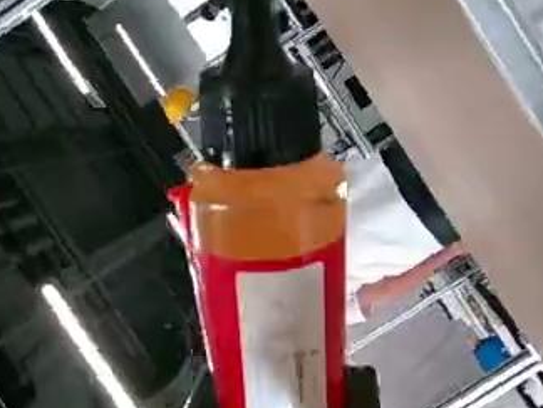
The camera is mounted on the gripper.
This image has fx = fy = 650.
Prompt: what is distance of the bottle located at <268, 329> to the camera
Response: approximately 12.1 cm

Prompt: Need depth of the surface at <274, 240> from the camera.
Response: approximately 11.4 cm

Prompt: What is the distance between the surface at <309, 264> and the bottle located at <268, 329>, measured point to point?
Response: approximately 1.4 cm

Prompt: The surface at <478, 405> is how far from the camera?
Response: approximately 131.1 cm

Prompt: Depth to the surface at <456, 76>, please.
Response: approximately 39.9 cm

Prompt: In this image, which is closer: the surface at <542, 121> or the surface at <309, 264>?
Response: the surface at <309, 264>

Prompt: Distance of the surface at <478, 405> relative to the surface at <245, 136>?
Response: approximately 134.0 cm

